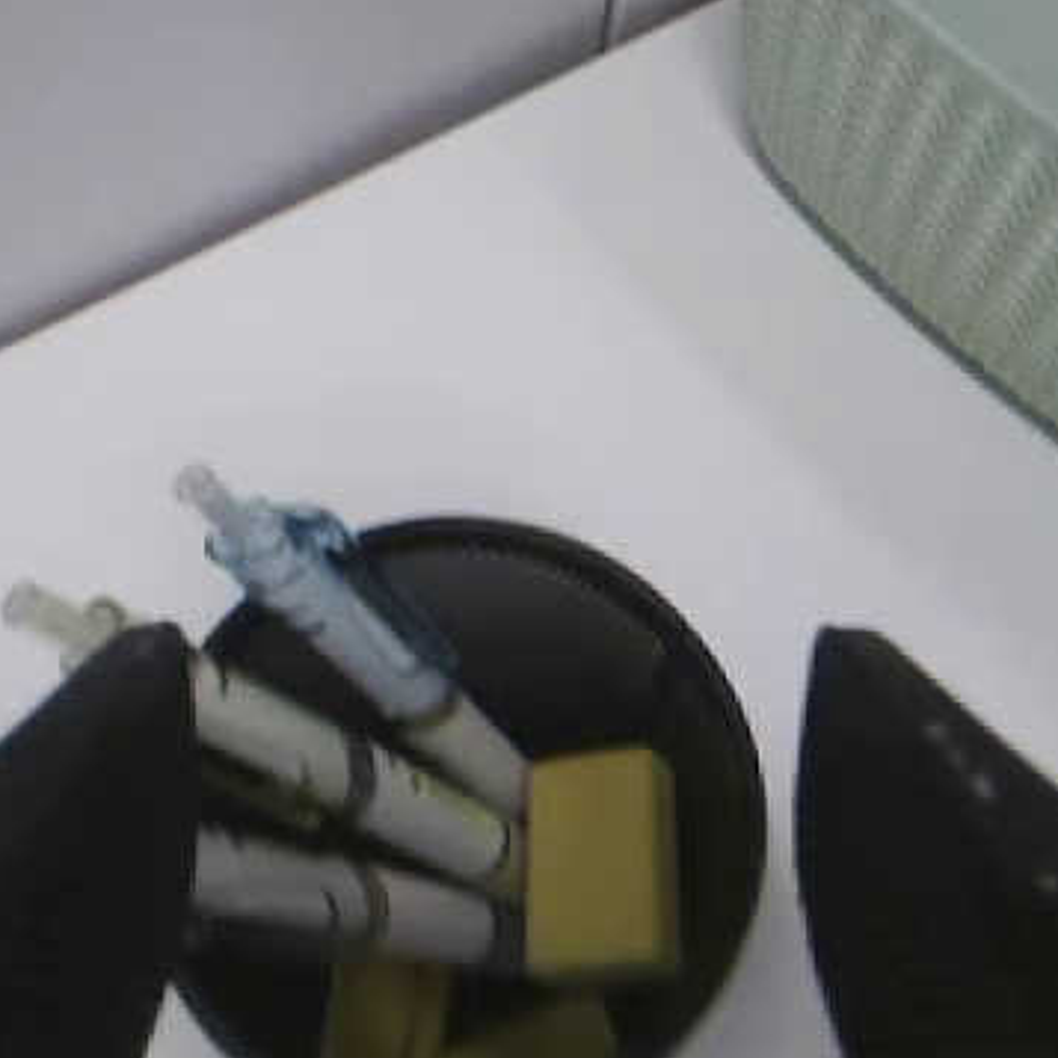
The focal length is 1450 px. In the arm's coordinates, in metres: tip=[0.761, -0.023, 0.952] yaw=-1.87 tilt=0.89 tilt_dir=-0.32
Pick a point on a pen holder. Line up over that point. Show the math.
Pen holder: at (576, 659)
Spot straight below the gripper: (459, 943)
Offset right in the picture ≈ 0.018 m
Offset up in the picture ≈ 0.040 m
Picture right, in the arm's axes = (cos(yaw), sin(yaw)) = (cos(-1.87), sin(-1.87)) = (-0.295, -0.956)
Picture up, in the arm's axes = (-sin(yaw), cos(yaw)) = (0.956, -0.295)
Move = offset right · picture right + offset up · picture up = 0.018 · (-0.295, -0.956) + 0.040 · (0.956, -0.295) = (0.033, -0.029) m
Goal = tip + move = (0.761, -0.023) + (0.033, -0.029) = (0.794, -0.052) m
Length of the move = √(0.033² + (-0.029)²) = 0.044 m
Lined up to begin with (within 0.02 m)? 0.044 ≥ 0.02, so no
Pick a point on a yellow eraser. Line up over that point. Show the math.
Yellow eraser: at (603, 852)
Spot straight below the gripper: (459, 943)
Offset right in the picture ≈ 0.021 m
Offset up in the picture ≈ 0.012 m
Picture right, in the arm's axes = (cos(yaw), sin(yaw)) = (cos(-1.87), sin(-1.87)) = (-0.295, -0.956)
Picture up, in the arm's axes = (-sin(yaw), cos(yaw)) = (0.956, -0.295)
Move = offset right · picture right + offset up · picture up = 0.021 · (-0.295, -0.956) + 0.012 · (0.956, -0.295) = (0.005, -0.024) m
Goal = tip + move = (0.761, -0.023) + (0.005, -0.024) = (0.766, -0.047) m
Length of the move = √(0.005² + (-0.024)²) = 0.025 m
Lined up to begin with (within 0.02 m)? 0.025 ≥ 0.02, so no
